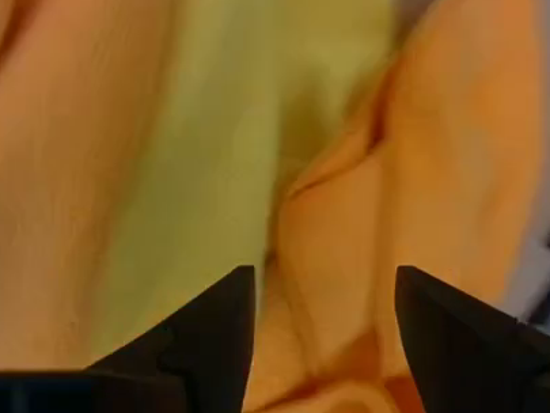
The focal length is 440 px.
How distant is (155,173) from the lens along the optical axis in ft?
0.419

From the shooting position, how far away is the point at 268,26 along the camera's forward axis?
0.409 ft

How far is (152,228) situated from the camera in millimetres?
131

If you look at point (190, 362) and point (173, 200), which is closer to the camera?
point (190, 362)

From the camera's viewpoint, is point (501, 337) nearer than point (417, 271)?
Yes

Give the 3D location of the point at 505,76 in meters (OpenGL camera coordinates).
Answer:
(0.075, 0.042, -0.140)

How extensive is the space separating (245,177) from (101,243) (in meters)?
0.046

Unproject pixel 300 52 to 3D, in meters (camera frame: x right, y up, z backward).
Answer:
(0.008, 0.046, -0.131)

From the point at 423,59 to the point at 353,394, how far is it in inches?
4.11

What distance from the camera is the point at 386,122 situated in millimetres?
133

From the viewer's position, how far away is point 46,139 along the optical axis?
119mm

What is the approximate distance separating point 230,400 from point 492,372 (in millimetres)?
45

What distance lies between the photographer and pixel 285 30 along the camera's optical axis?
128 millimetres

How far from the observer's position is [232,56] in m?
0.123

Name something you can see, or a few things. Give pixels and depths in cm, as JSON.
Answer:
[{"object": "yellow towel", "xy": [220, 141], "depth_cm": 12.8}]

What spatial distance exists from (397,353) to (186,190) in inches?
3.19

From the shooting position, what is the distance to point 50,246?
0.125 metres
